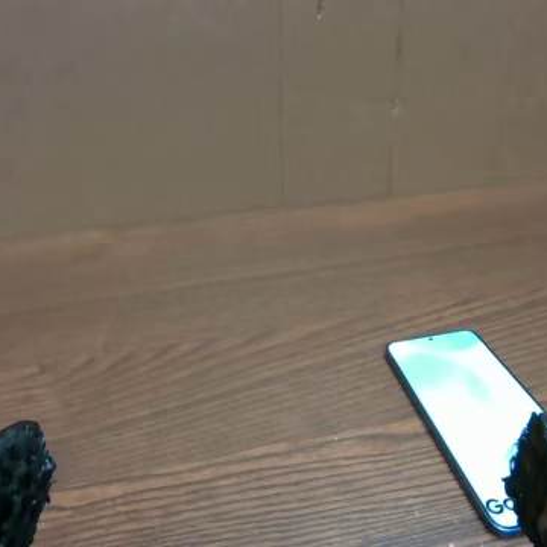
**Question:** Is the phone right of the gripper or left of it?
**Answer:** Right.

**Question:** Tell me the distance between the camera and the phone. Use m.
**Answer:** About 0.319 m.

